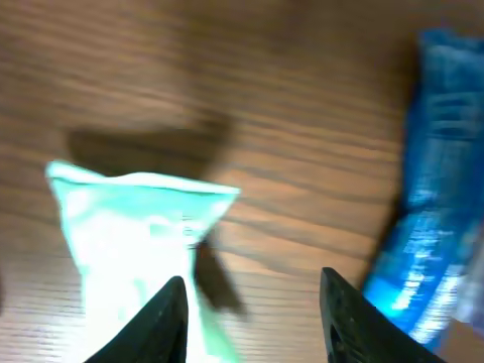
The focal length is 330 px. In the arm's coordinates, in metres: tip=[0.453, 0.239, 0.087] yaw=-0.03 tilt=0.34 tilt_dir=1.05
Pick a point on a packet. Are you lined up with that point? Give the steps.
Packet: at (138, 217)
Going straight down, the gripper lands at: (218, 220)
Gap right in the picture ≈ -0.041 m
Gap up in the picture ≈ 0.007 m
Picture right, in the arm's axes = (cos(yaw), sin(yaw)) = (cos(-0.03), sin(-0.03)) = (1.000, -0.030)
Picture up, in the arm's axes = (-sin(yaw), cos(yaw)) = (0.030, 1.000)
Move = gap right × picture right + gap up × picture up = -0.041 × (1.000, -0.030) + 0.007 × (0.030, 1.000) = (-0.041, 0.008) m
New position = tip + move = (0.453, 0.239) + (-0.041, 0.008) = (0.412, 0.247) m
Length of the move = √((-0.041)² + 0.008²) = 0.042 m
Lined up (within 0.02 m)? 0.042 ≥ 0.02, so no
